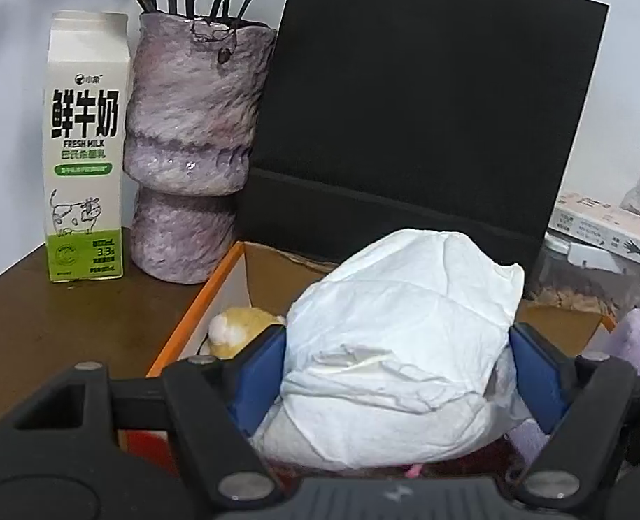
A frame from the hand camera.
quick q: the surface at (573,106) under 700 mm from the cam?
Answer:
Yes.
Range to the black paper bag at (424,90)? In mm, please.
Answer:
That's 382 mm.
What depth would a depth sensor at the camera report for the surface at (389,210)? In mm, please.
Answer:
Approximately 421 mm.
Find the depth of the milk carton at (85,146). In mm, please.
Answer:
Roughly 397 mm.
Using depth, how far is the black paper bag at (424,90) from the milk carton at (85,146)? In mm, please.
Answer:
They're about 281 mm apart.
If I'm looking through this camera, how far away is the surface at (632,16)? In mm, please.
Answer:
It's roughly 415 mm from the lens.
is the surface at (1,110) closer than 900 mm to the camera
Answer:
Yes.
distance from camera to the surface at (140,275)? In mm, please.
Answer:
Looks like 482 mm.
